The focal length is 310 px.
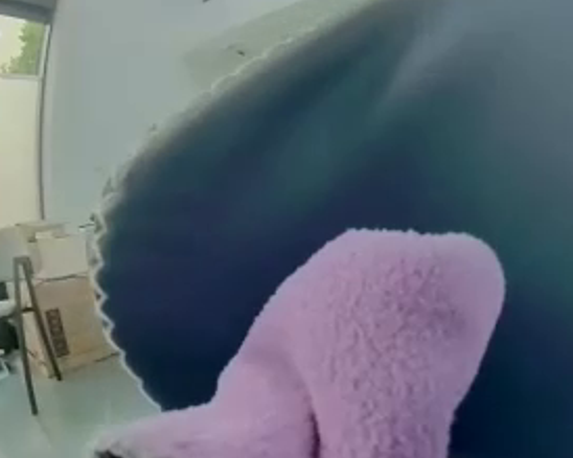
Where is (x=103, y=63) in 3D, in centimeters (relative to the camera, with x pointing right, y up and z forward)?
(-141.7, 128.4, 226.3)

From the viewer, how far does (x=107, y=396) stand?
115.1 cm

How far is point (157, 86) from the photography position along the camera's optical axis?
8.808 feet

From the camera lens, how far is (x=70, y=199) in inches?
83.23

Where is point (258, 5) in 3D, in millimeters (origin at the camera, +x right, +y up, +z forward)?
(-273, 1757, 2331)

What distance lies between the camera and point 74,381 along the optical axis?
4.213ft

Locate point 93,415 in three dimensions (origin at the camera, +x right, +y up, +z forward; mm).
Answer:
(-756, -653, 997)

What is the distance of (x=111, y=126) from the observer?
7.769 feet

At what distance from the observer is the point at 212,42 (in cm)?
268.1

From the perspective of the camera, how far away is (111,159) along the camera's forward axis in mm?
2383

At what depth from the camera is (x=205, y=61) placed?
3.08 m

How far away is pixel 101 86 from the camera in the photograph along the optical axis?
2.27m
